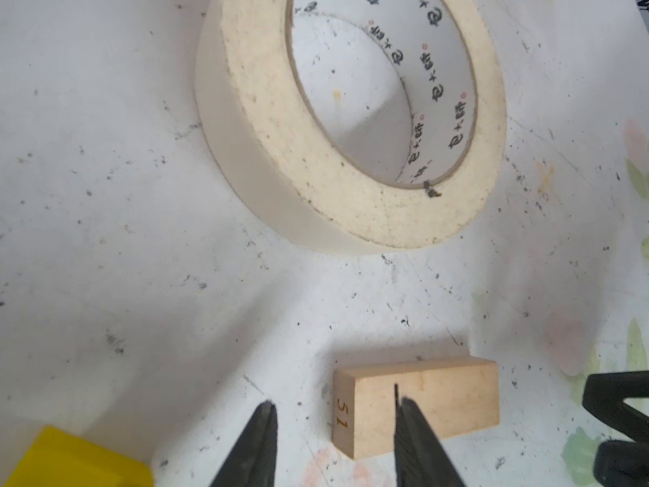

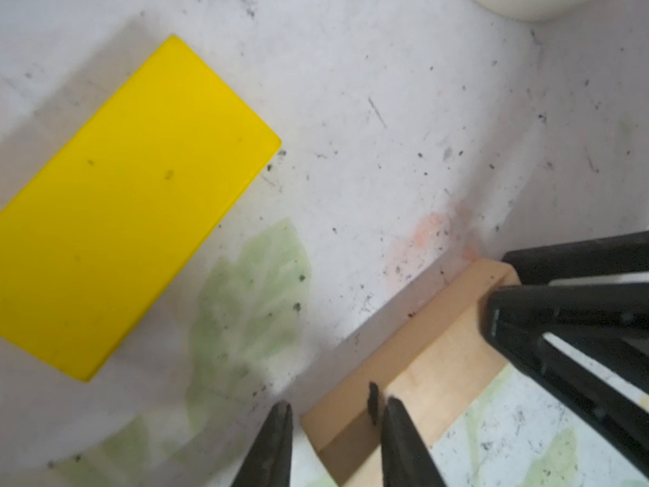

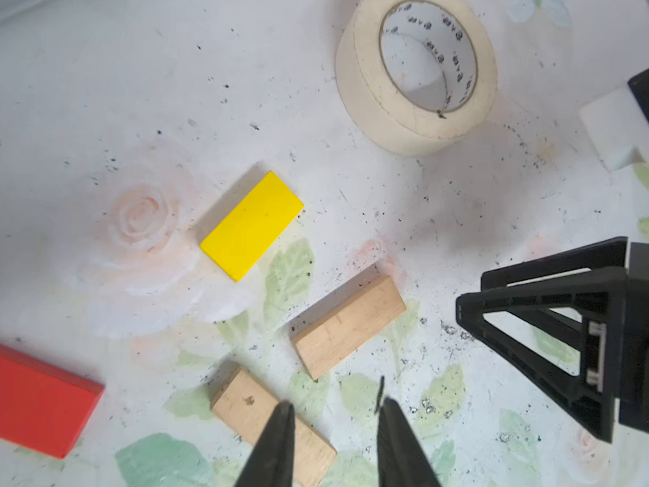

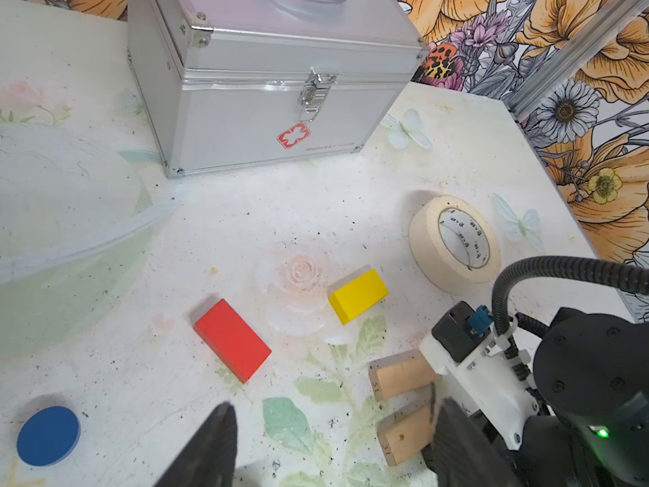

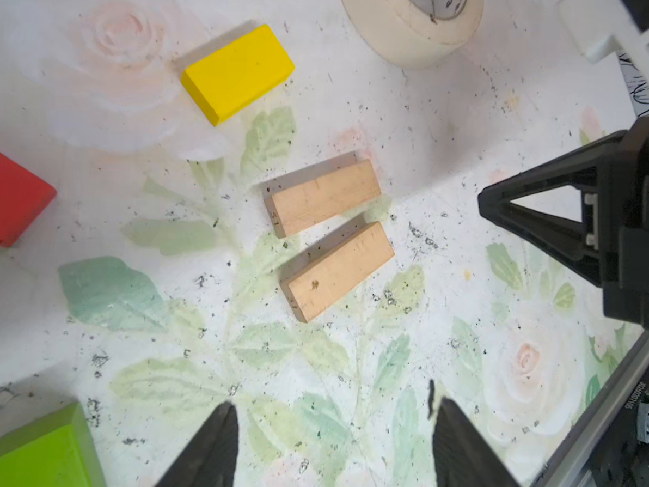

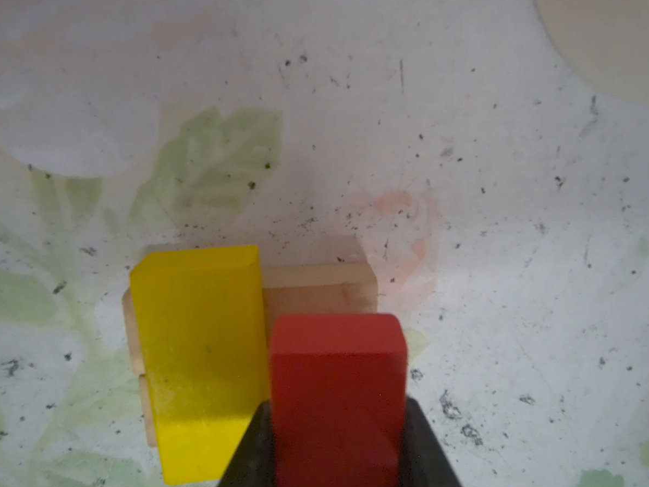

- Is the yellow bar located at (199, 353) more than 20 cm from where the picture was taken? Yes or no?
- no
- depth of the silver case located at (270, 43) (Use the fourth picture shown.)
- Maybe 27.4 cm.
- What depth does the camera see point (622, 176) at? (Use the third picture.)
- Maybe 34.7 cm.
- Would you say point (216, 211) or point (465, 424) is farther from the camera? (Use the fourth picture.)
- I think point (216, 211).
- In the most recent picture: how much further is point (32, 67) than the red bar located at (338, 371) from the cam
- That's about 2.1 cm.
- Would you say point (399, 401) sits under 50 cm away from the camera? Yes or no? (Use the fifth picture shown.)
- yes
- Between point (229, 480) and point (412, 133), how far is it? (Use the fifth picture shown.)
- 24.9 cm or so.
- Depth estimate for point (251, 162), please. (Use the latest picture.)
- Its depth is about 11.4 cm.
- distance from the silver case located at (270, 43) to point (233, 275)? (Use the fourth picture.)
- Best guess: 19.1 cm.
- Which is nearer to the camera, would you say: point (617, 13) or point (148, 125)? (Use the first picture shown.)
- Point (148, 125), I think.
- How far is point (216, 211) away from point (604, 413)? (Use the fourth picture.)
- About 32.7 cm.
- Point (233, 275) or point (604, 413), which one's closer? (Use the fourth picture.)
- Looks like point (604, 413).
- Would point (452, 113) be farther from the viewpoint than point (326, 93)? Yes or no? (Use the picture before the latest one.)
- yes
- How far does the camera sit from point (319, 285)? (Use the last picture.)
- About 11.3 cm.
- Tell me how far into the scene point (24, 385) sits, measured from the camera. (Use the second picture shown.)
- I'd say 8.4 cm.
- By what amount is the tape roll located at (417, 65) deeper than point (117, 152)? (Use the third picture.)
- That's about 6.9 cm.
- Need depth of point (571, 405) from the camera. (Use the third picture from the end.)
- 18.3 cm from the camera.
